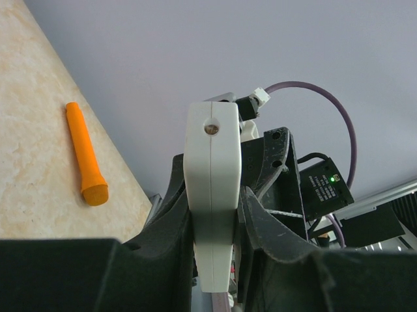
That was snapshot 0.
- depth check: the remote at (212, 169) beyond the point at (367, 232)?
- No.
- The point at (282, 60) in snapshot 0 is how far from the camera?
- 72.0 cm.
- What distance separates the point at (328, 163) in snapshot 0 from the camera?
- 29.8 cm.
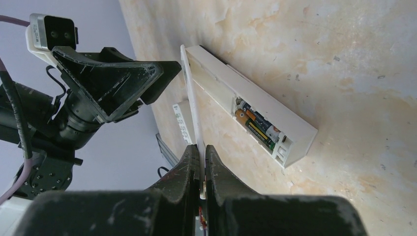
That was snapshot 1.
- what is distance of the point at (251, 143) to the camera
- 21.5 cm.
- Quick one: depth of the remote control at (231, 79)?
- 17.9 cm.
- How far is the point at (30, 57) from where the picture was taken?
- 52.0 cm.
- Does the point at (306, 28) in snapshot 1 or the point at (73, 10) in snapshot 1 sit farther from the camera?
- The point at (73, 10) in snapshot 1.
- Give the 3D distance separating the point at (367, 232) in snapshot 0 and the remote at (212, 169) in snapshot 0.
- 105.3 cm.
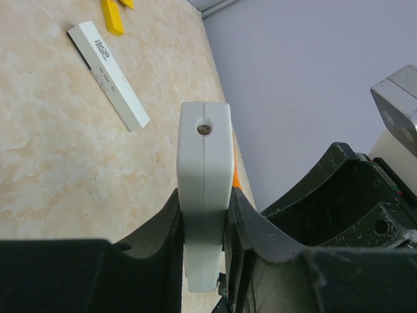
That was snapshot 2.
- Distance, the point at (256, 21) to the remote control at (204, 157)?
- 88.3 cm.
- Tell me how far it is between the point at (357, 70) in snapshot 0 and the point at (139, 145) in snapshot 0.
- 62.8 cm.
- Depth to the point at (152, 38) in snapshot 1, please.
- 38.9 cm.
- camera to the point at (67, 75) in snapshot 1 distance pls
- 23.8 cm.
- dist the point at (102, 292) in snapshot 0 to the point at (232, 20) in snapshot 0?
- 75.3 cm.
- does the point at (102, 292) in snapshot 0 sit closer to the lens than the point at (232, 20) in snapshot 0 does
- Yes.
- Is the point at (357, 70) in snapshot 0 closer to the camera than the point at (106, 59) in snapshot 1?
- No.
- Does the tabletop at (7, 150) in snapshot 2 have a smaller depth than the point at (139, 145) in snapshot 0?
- Yes.
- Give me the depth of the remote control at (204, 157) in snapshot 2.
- 9.6 cm.
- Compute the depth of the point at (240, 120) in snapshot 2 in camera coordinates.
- 90.2 cm.
